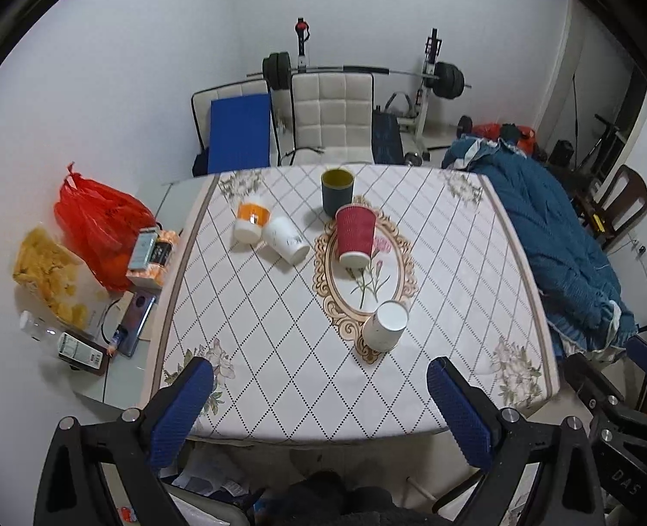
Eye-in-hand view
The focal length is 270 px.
Between point (x=369, y=362) and point (x=321, y=98), which is at greater depth? Tell me briefly.
The farther one is point (x=321, y=98).
Point (x=308, y=338) is how far from the camera in millimetres? Tell me briefly.
The camera is 481 mm from point (x=308, y=338).
Work out how far point (x=379, y=343) is from point (x=250, y=139). [millimetres] Tell me briefly.
Roughly 1089 mm in a straight line.
